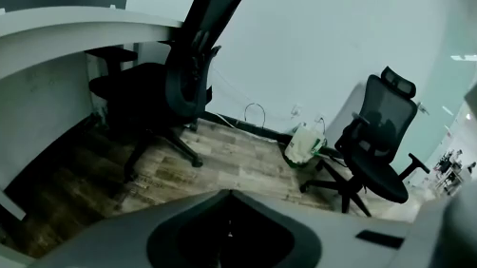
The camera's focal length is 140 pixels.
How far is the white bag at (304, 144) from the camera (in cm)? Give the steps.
Real size ≈ 22.9 cm
Edge pixels: (291, 137), (317, 152)
Size in pixels = √((317 - 291)² + (152 - 137)²) = 30 px
Depth = focal length · real size / size in pixels = 140 · 22.9 / 30 = 106.9 cm
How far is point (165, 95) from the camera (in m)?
0.481
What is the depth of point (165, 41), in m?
0.414
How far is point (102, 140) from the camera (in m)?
0.767
